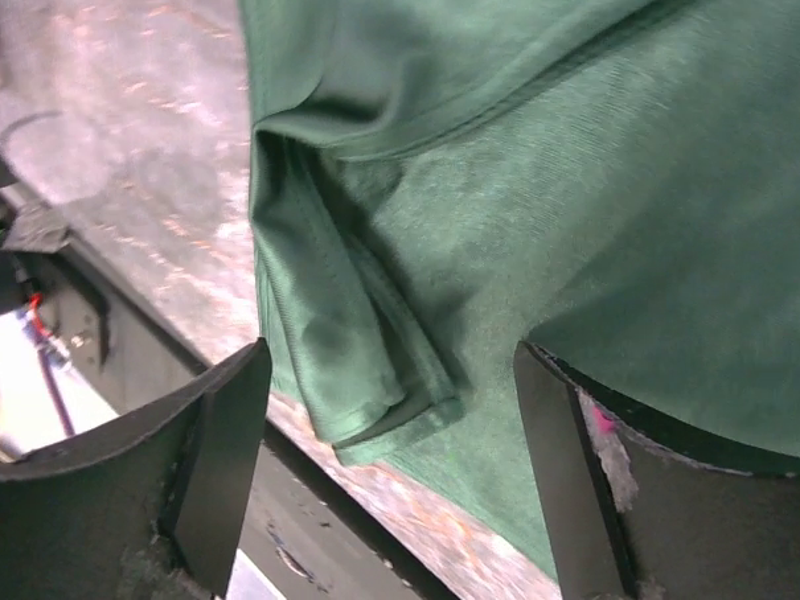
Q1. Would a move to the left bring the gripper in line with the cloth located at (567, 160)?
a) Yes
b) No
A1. b

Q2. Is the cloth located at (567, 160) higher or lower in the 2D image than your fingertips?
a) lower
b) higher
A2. b

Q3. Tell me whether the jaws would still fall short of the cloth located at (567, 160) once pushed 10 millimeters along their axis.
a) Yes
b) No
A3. a

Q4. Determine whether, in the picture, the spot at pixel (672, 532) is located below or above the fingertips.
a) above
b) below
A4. b

